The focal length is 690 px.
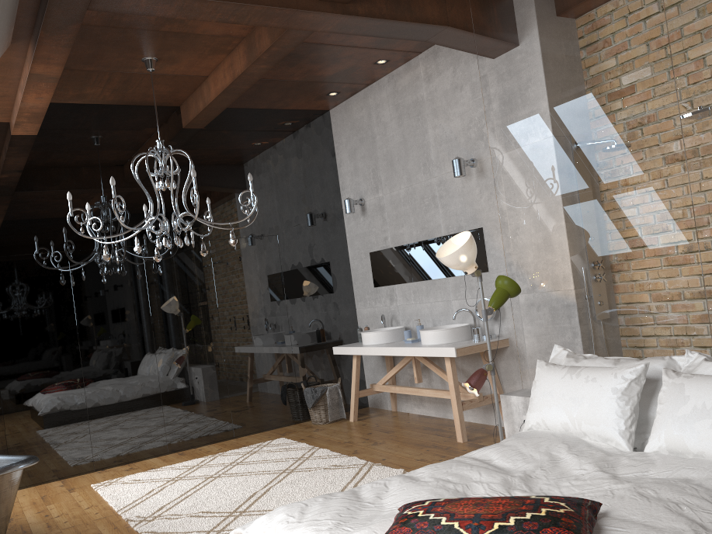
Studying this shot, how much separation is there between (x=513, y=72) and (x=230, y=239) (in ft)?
8.02

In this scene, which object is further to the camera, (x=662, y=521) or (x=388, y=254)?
(x=388, y=254)

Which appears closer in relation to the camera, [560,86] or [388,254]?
[560,86]

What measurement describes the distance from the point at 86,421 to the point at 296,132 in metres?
3.62

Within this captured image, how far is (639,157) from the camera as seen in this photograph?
3692mm

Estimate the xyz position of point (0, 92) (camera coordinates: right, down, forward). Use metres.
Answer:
(-2.75, -1.35, 5.38)

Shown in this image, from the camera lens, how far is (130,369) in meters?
6.43

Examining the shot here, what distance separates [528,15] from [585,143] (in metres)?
0.93

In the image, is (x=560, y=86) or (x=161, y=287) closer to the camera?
(x=560, y=86)

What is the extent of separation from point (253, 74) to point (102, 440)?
3.52 m

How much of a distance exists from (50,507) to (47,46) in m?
3.28

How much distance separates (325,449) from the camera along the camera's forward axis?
5768 millimetres

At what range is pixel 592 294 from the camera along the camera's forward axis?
4052 millimetres

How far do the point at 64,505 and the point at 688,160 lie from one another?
4809 millimetres

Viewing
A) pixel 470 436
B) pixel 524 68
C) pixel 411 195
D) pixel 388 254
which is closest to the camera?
pixel 524 68

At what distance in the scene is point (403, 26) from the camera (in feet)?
15.6

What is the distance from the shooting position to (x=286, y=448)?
6.03 meters

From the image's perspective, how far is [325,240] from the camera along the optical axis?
24.9 ft

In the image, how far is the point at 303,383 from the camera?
7147mm

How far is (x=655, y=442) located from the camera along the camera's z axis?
302 cm

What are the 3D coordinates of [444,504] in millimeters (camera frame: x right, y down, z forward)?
(304, 818, 2351)

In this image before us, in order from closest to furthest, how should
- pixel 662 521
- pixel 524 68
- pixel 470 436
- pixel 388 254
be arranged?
1. pixel 662 521
2. pixel 524 68
3. pixel 470 436
4. pixel 388 254

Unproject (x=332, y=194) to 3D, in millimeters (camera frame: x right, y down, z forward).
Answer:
(-259, -810, 7703)
